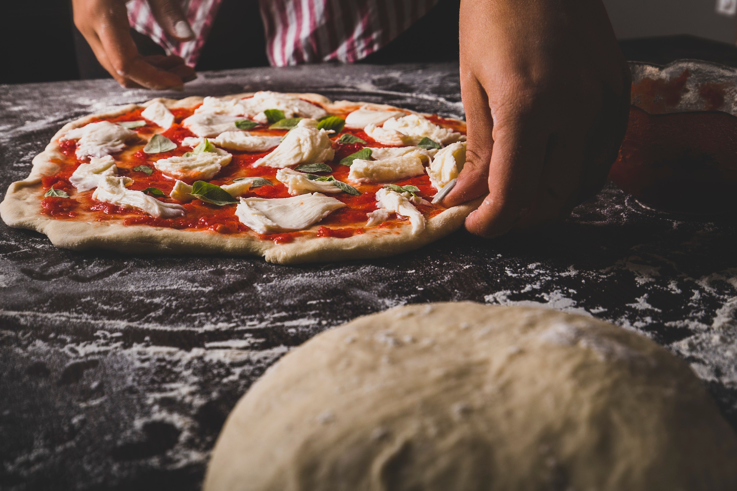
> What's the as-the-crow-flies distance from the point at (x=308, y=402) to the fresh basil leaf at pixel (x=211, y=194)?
About 19.3 cm
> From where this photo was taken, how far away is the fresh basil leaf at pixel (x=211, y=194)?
About 39.7 cm
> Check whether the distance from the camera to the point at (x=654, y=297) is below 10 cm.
No
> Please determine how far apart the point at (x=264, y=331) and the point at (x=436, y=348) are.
About 8.9 cm
